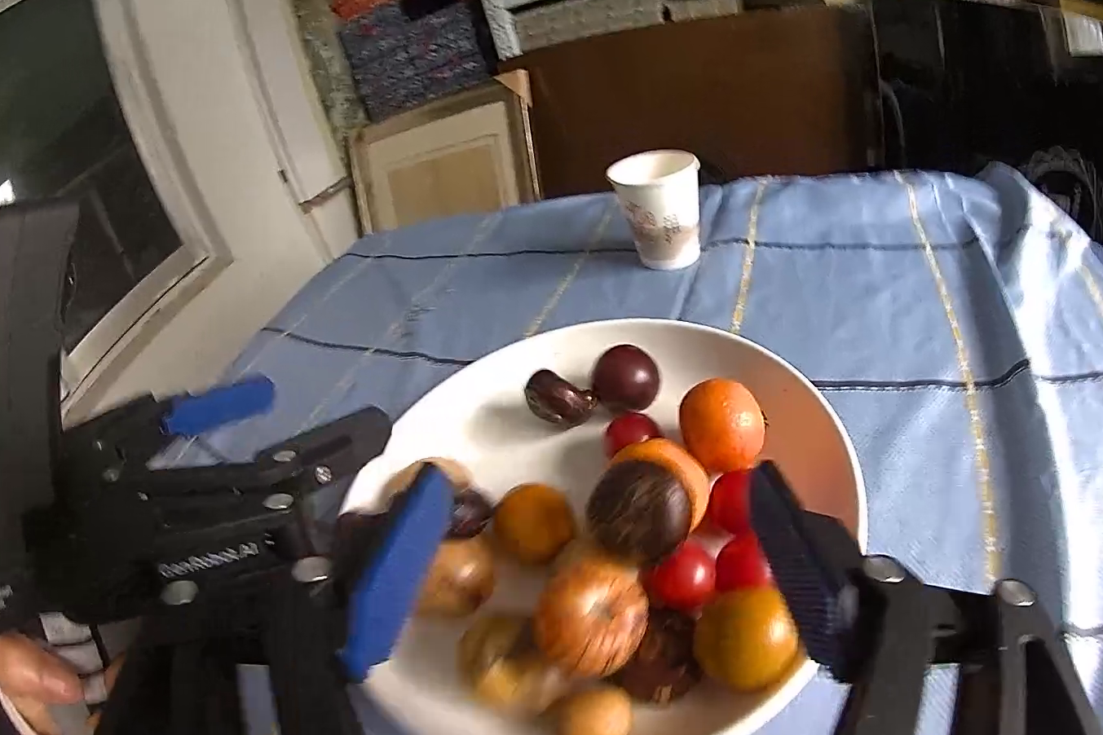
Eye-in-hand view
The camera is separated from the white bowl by 30 centimetres.
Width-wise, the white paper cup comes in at 6 centimetres.
